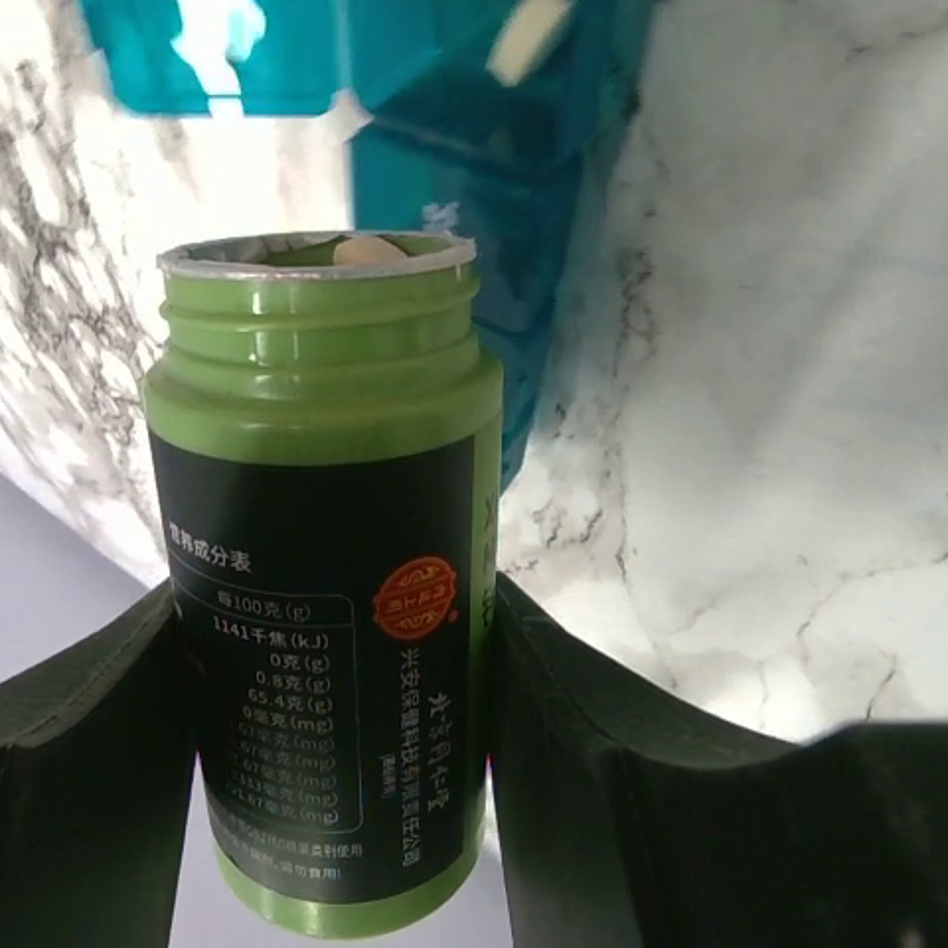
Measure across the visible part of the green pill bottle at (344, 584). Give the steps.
True span ≈ 4.6 cm
Endpoints: (172, 584), (494, 584)
Span in pixels = 494 − 172 = 322 px
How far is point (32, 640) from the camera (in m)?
0.604
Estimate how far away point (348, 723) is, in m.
0.105
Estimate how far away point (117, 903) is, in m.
0.083
